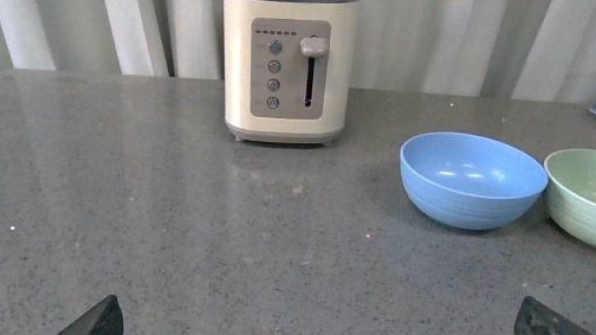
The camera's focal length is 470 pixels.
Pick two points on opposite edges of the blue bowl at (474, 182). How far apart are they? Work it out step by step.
Physical span ≈ 13.2 cm
Edge pixels: (402, 181), (546, 181)
Apparent span = 546 - 402 = 144 px
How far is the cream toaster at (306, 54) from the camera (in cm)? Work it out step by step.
Physical span ≈ 14.2 cm
Edge pixels: (225, 51), (351, 56)
Apparent span = √((351 - 225)² + (56 - 51)²) = 126 px
Depth = focal length × physical span / apparent span = 470 × 14.2 / 126 = 53.0 cm
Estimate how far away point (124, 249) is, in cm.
40.8
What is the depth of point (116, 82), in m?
0.795
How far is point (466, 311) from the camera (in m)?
0.357
